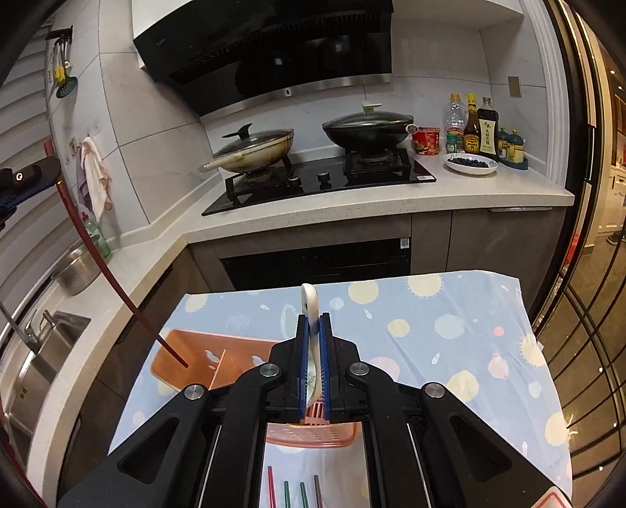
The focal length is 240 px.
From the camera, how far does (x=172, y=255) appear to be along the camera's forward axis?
0.631 metres

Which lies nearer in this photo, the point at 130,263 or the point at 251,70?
the point at 130,263

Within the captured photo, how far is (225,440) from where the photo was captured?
4.1 centimetres

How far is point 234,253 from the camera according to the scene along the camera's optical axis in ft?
2.362

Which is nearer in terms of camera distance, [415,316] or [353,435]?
[353,435]

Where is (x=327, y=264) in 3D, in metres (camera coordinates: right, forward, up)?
(0.038, 0.715, -0.005)

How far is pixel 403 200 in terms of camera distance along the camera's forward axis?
1.824 feet

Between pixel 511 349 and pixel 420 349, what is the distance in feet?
0.486

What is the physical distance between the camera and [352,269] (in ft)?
2.354

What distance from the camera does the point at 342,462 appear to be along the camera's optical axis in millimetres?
202

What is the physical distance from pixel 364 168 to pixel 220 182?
0.744 metres

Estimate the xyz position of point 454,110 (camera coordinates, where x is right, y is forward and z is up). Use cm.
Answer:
(61.4, 78.0, 67.1)

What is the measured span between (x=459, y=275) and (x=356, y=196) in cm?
33.9

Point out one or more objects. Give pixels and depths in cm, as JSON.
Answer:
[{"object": "holder", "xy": [187, 351], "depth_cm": 22.6}, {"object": "white ceramic spoon", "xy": [309, 301], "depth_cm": 11.2}, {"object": "plate", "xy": [473, 172], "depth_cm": 59.5}, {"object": "blue dotted cloth", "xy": [449, 331], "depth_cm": 31.1}]

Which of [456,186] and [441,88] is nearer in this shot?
[456,186]

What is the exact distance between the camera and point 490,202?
513mm

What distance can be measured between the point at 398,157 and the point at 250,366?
782 mm

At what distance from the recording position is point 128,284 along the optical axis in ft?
1.651
